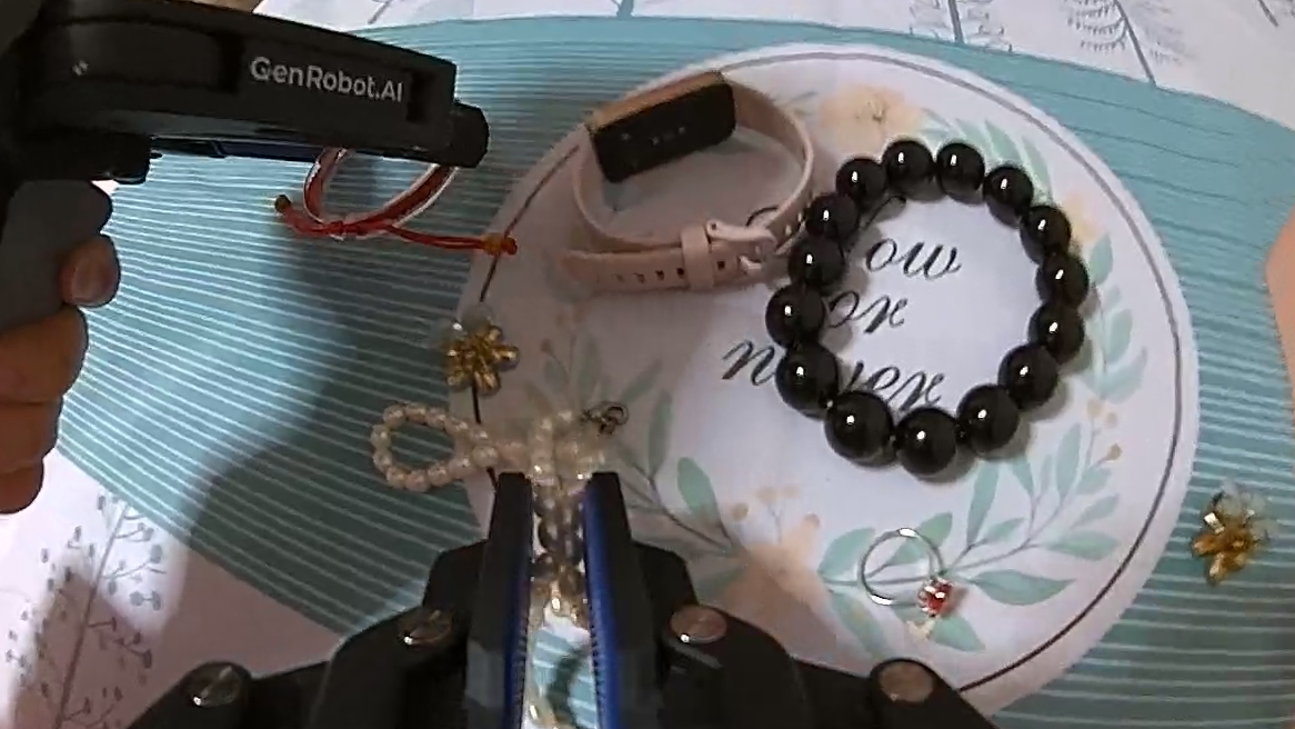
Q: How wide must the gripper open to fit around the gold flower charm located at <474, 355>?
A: 2.0cm
